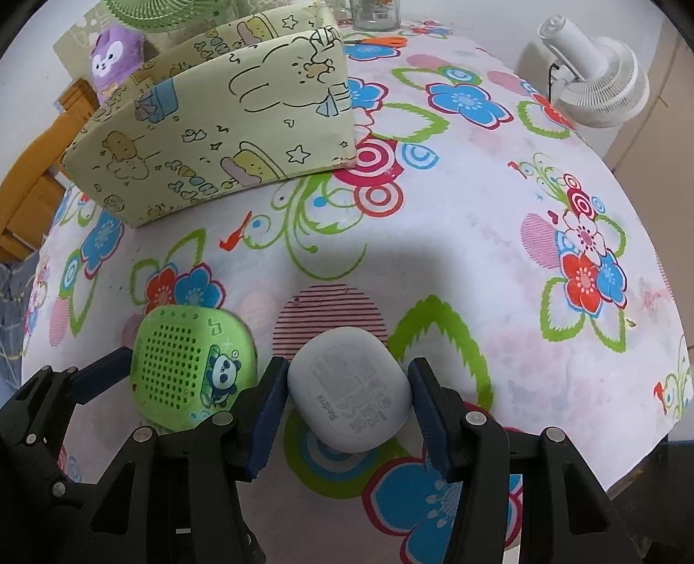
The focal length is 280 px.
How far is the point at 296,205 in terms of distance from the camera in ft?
0.563

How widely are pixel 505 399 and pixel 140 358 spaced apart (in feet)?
0.684

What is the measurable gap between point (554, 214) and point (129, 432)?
322 mm

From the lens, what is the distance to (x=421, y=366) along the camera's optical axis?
106mm

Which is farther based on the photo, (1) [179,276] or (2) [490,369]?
(1) [179,276]

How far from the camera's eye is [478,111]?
197mm

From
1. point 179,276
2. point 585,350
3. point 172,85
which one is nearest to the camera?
point 172,85

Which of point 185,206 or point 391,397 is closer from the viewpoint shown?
point 391,397

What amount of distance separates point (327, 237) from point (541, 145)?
200 mm

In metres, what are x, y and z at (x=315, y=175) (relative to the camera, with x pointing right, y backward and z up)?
(-0.021, -0.179, 0.072)

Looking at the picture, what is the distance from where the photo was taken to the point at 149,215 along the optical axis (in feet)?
0.578

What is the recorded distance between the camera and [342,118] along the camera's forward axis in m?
0.136

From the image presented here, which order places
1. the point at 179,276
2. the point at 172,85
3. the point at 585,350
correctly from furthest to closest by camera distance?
1. the point at 179,276
2. the point at 585,350
3. the point at 172,85

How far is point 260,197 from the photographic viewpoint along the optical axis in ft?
0.588

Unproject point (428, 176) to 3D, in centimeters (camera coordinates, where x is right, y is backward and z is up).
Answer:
(5.3, -16.9, 6.9)

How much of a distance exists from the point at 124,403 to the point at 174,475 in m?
0.121

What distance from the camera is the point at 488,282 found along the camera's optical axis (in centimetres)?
13.7

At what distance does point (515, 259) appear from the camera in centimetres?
14.0

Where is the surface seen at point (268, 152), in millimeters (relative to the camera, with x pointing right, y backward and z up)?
(-47, -149, 77)

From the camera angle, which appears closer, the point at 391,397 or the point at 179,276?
the point at 391,397

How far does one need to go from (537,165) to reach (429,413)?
7.84 inches

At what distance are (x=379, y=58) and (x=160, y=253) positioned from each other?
314 millimetres

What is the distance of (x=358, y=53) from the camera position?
0.269 meters
